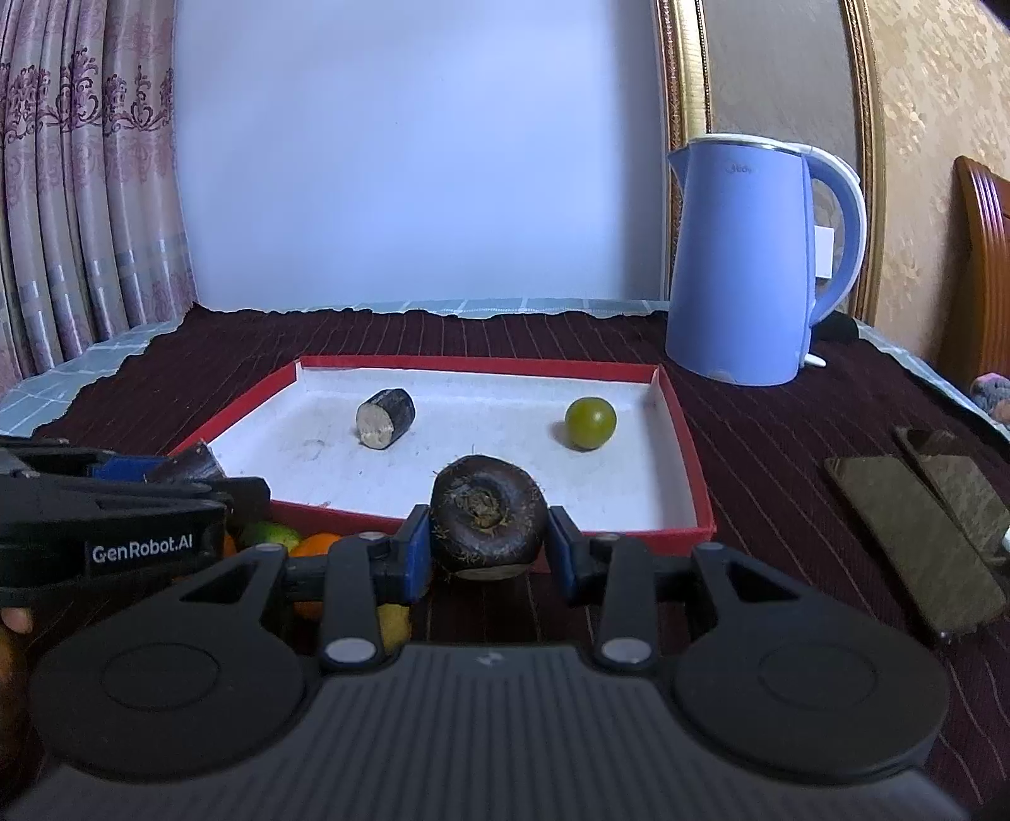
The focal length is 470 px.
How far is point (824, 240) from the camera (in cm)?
61.0
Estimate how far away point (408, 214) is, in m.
0.902
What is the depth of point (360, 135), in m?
0.846
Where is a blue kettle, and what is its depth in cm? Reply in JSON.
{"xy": [745, 306], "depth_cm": 37.4}
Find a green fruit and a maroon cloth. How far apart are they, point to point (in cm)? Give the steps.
Green fruit: at (591, 420), depth ≈ 29.5 cm
Maroon cloth: at (762, 443), depth ≈ 30.0 cm
Offset across the image ≈ 13.5 cm
Depth offset = 30.0 - 29.5 = 0.5 cm
Total distance = √(offset across the image² + depth offset²) = √(13.5² + 0.5²) = 13.5 cm
